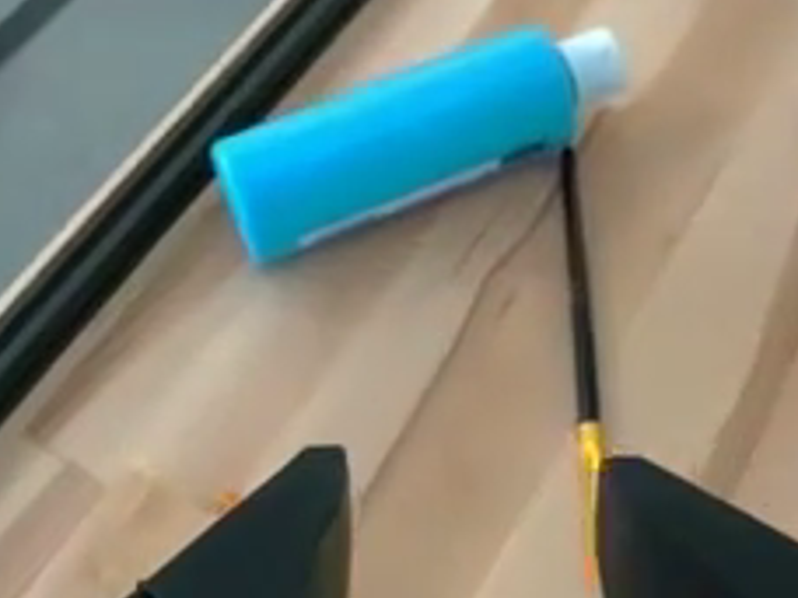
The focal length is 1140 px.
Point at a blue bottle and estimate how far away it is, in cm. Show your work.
Position in the image: (481, 110)
Opposite edges: (228, 208), (616, 57)
Span in the image = sqrt((616 - 228)**2 + (208 - 57)**2) = 416 px
True span ~ 16.2 cm
Depth = focal length * true span / span in the image = 1140 * 16.2 / 416 = 44.4 cm
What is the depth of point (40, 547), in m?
0.388
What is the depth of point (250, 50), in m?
0.494
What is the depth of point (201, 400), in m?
0.414
